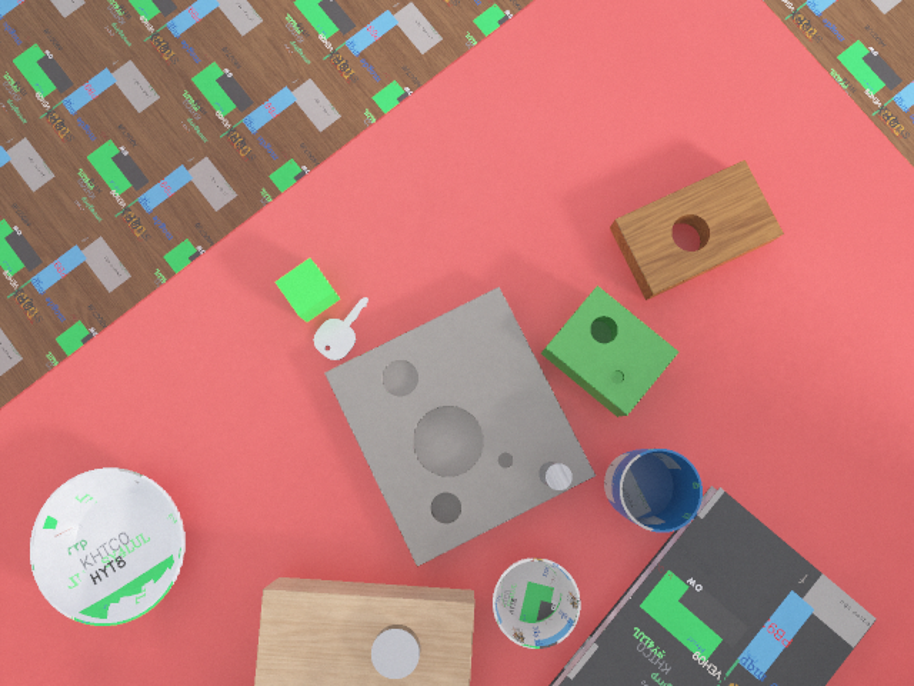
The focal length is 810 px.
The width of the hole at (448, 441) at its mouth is 0.046 metres.
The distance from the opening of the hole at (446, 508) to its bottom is 0.014 metres.
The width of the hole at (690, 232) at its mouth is 0.026 metres.
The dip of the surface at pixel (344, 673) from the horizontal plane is 0°.
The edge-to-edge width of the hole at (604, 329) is 0.018 metres.
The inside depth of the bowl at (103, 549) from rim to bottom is 0.025 metres.
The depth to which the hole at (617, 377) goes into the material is 0.004 metres.
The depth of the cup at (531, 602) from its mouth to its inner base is 0.040 metres.
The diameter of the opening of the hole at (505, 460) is 0.010 metres.
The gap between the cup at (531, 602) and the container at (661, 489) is 0.049 metres.
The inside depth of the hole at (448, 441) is 0.008 metres.
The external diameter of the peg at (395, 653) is 0.029 metres.
